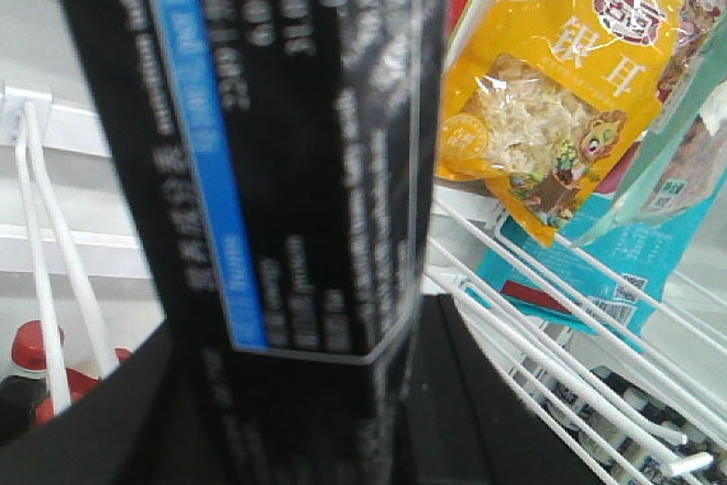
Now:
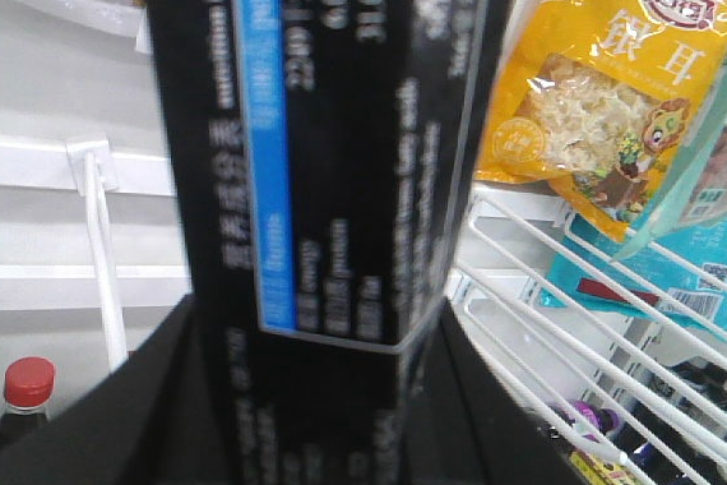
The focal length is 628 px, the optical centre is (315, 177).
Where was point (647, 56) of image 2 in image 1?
[592, 65]
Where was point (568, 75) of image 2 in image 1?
[516, 77]
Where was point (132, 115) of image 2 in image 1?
[67, 64]
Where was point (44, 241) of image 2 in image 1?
out of view
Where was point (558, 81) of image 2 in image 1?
[505, 81]
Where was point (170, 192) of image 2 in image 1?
[102, 152]
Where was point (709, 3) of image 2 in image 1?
[654, 20]
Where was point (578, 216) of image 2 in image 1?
[510, 218]
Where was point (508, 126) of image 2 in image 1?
[453, 122]
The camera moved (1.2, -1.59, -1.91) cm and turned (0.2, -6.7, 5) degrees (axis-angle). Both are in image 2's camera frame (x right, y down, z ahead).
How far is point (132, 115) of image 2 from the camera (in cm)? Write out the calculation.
In image 1: (67, 64)
Lens distortion: small
Corrected for the turn = (67, 64) rotated by (-0.2, 6.7, -5) degrees = (140, 89)
Parallax in y = 89 - 115 = -26 px
Pixels from centre = 89 - 177 = -88 px
Depth = (focal length · move down - pixels from centre · move ahead) / parallax = (628 · (-1.59) - (-88) · (-1.91)) / (-26) = (-998.52 - 168.08) / (-26) = -1166.6 / (-26) = 44.9 cm
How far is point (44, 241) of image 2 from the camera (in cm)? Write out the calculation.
In image 1: out of view, so can't triangulate
Depth by eye ≈ 45.9 cm
